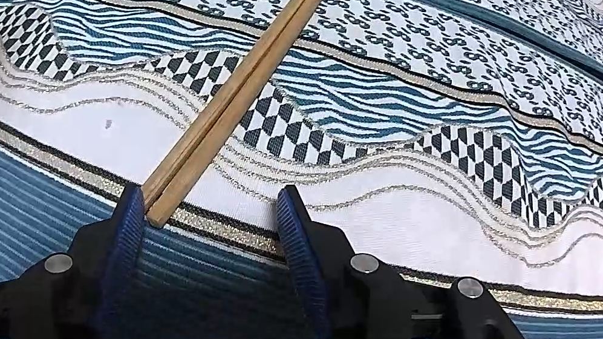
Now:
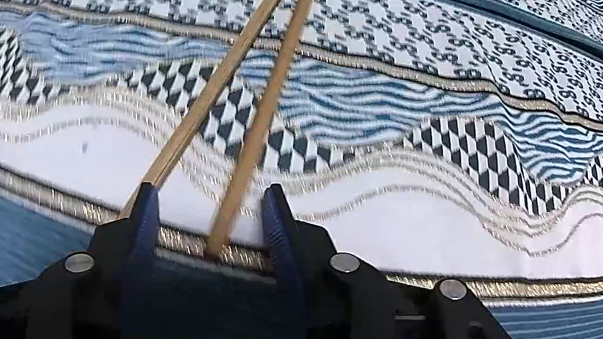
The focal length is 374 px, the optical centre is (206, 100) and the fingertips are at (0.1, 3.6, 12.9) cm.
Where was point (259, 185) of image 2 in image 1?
[274, 173]
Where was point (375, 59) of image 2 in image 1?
[393, 65]
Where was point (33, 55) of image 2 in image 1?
[63, 33]
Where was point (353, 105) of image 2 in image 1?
[368, 106]
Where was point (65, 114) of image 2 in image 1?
[91, 91]
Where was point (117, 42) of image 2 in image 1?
[146, 28]
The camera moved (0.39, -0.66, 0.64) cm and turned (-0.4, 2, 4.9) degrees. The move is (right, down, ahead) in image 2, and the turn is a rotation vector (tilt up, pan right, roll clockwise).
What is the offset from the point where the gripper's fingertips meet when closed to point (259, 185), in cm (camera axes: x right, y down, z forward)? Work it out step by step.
In image 1: (274, 173)
Lens distortion: small
With the camera's turn undone = (274, 173) rotated by (0.4, -2, -4.9) degrees = (266, 164)
Shift in y = 164 - 185 = -21 px
Pixels from centre = 164 - 100 = 64 px
Depth = (focal length * move down - pixels from centre * move ahead) / shift = (374 * (-0.66) - 64 * 0.64) / (-21) = (-246.84 - 40.96) / (-21) = -287.8 / (-21) = 13.7 cm
Right of the camera = (x - centre x) * depth / focal length = (259 - 206) * 13.7 / 374 = 1.9 cm
Down from the camera = (y - centre y) * depth / focal length = (185 - 100) * 13.7 / 374 = 3.1 cm
Offset = (right, down, depth) - fingertips = (1.9, 3.1, 13.7) - (0.1, 3.6, 12.9) = (1.8, -0.5, 0.8) cm
Would closing now pinch that exact spot? maybe
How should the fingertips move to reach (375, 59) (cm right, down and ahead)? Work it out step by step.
In image 1: (393, 65)
Lens distortion: too large to triangulate
Depth: about 16.5 cm
Right of the camera: about 8.1 cm
Down from the camera: about -2.0 cm
Offset = (right, down, depth) - fingertips = (8.1, -2.0, 16.5) - (0.1, 3.6, 12.9) = (8.0, -5.6, 3.6) cm
Would closing now pinch that exact spot? no
